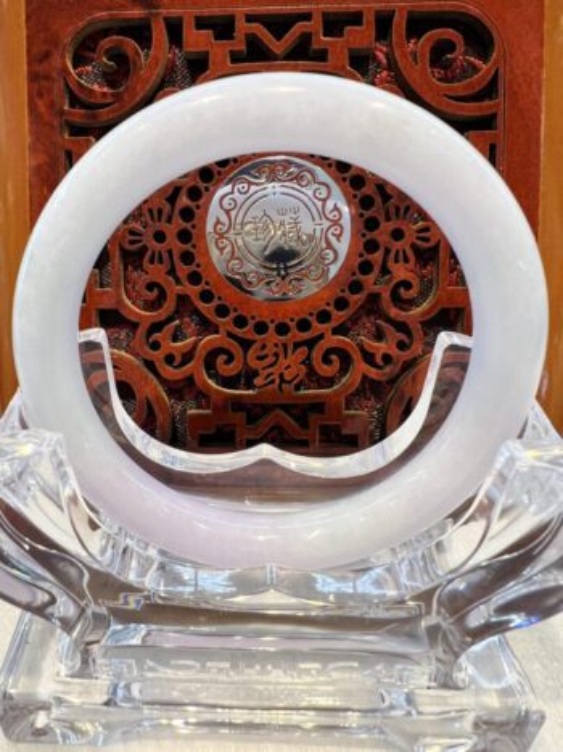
### What gripper opening do I need for the circular metal medallion? Round it. Don't use digits.
Three centimetres.

### The white jade bangle at [285, 131] — how wide is it in reality? Round it. Don't use digits.
Seven centimetres.

### How far are the circular metal medallion at [279, 227] and the white jade bangle at [285, 131] from each other? Round it. Don't use digits.
Seven centimetres.

